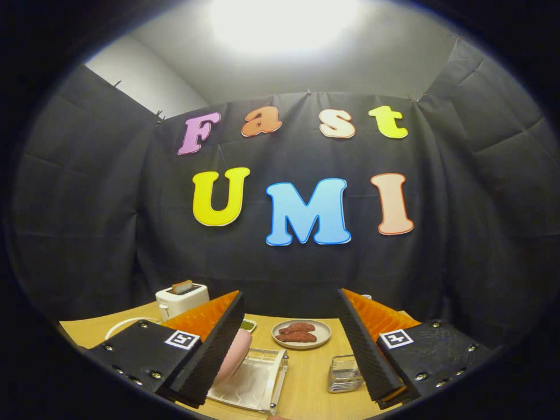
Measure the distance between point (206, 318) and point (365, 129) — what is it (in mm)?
1005

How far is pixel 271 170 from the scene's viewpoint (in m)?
0.838

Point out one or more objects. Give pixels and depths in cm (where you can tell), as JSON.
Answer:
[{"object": "clear dish rack", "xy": [256, 382]}, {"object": "wooden table", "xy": [305, 380]}, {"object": "beige dish", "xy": [302, 334], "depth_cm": 48.4}]

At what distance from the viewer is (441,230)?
0.616m

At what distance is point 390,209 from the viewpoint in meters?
0.713

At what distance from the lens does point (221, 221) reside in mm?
826

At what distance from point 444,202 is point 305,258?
697 mm

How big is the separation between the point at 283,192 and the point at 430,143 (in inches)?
31.72

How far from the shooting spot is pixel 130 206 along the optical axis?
0.862 m

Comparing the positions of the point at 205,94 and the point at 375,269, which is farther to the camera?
the point at 205,94

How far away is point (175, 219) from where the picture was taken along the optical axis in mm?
867

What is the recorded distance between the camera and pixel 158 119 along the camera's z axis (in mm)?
1012

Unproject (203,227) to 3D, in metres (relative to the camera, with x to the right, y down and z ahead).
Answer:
(-0.357, 0.088, 0.836)

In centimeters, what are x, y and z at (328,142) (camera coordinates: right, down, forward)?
(22.1, -36.6, 82.1)

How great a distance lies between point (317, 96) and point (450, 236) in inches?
42.55

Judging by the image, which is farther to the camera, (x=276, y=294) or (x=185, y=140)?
(x=185, y=140)

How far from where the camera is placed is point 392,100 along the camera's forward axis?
0.805 metres

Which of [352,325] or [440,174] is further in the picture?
[440,174]
